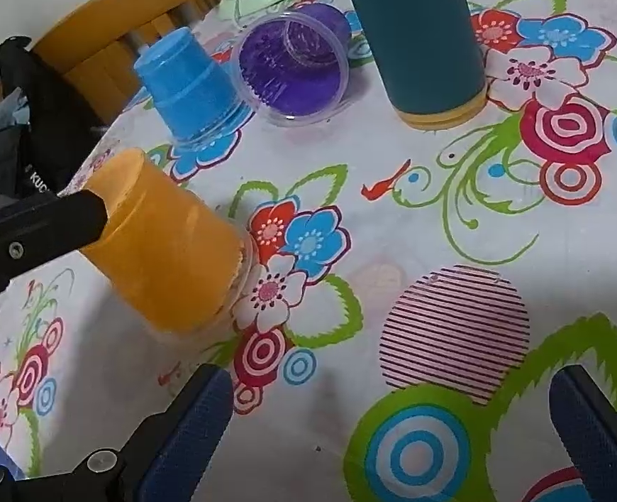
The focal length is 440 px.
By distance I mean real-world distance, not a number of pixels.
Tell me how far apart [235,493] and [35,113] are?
989mm

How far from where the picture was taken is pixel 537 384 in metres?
0.131

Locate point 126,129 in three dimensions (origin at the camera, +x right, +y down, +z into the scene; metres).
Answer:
(-0.208, -0.132, 0.448)

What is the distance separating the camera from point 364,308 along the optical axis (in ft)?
0.599

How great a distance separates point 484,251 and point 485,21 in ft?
0.686

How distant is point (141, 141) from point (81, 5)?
64.5 centimetres

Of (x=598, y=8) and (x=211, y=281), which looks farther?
(x=598, y=8)

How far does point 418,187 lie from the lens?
207 millimetres

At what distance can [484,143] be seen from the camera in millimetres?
206

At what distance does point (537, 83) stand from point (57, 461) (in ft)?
1.193

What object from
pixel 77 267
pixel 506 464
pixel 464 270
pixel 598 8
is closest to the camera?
pixel 506 464

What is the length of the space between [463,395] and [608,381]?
5.3cm

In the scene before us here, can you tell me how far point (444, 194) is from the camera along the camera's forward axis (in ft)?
0.650

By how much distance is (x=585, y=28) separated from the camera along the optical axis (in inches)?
8.94

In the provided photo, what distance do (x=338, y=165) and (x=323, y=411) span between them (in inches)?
5.41

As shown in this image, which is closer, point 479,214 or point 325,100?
point 479,214

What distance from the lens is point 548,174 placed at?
0.178 metres

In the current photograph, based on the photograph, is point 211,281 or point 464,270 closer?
point 464,270

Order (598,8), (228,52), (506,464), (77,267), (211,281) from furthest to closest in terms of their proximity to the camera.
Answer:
(228,52)
(77,267)
(598,8)
(211,281)
(506,464)

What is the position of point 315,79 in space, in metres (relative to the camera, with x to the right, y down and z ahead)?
(0.002, -0.127, 0.308)

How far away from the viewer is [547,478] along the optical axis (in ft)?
0.366

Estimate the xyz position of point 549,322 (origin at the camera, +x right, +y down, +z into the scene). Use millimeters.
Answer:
(87, 27, 141)

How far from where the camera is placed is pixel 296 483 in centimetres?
15.1
